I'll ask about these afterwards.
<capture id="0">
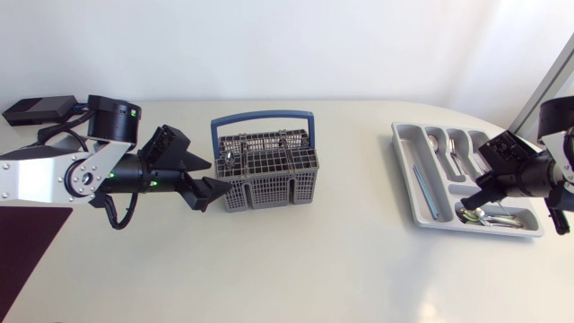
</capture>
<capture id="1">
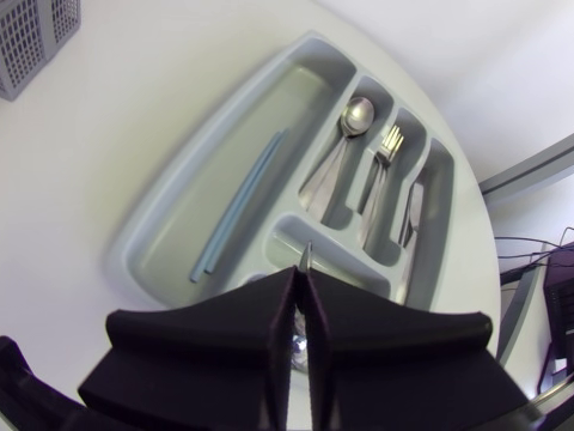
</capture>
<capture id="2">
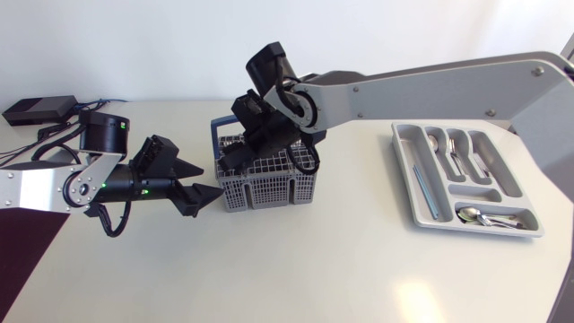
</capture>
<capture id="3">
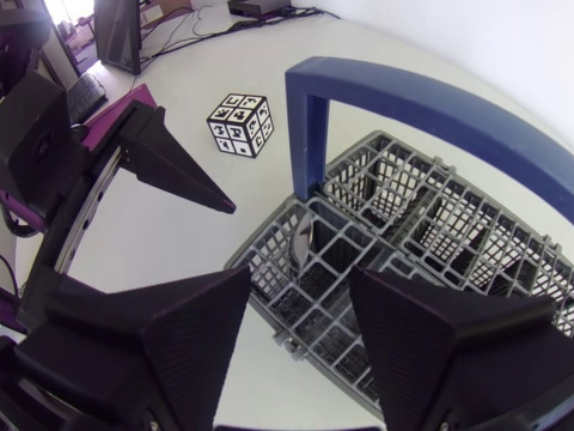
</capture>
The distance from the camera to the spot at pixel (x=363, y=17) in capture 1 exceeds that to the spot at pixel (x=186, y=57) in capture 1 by 19.4 cm.
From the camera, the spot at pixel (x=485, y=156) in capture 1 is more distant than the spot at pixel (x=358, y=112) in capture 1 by 32.9 cm.
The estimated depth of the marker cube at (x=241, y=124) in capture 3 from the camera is 30.9 cm.
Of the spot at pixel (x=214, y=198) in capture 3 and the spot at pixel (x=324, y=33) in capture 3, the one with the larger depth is the spot at pixel (x=324, y=33) in capture 3.
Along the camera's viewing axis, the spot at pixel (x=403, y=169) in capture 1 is 32.5 cm out.
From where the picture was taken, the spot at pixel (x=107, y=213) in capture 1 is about 19.2 cm away.
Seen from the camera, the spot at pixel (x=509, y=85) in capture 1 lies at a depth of 44.0 cm.
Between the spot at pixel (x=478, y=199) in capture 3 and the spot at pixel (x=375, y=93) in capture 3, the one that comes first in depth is the spot at pixel (x=375, y=93) in capture 3.
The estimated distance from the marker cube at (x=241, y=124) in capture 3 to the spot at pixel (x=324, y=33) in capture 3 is 43.4 cm.
